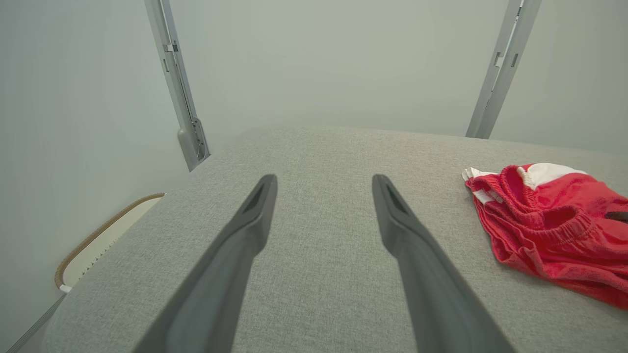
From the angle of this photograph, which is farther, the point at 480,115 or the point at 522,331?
the point at 480,115

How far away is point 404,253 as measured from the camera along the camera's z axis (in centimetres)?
7.9

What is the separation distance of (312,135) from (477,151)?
0.295m

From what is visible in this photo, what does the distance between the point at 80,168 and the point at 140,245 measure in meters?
0.395

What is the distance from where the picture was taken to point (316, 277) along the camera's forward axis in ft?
0.723

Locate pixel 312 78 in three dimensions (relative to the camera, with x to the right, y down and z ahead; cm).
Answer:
(-0.3, -28.7, 74.7)

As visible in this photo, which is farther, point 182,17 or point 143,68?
point 182,17

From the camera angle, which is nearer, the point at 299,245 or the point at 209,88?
the point at 299,245

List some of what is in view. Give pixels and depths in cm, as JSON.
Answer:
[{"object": "garment", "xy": [549, 231], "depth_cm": 20.2}]

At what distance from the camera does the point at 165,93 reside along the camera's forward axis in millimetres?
717

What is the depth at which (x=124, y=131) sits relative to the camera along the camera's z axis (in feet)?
1.934

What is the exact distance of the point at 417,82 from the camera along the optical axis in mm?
694

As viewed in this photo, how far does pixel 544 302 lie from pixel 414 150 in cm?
26.2

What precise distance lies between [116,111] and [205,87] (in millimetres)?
331

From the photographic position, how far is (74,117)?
468 mm

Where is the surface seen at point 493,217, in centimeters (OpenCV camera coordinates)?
(19.5, 5.2, 25.4)

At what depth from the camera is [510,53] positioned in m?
0.610

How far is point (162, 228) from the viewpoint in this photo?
0.278 metres
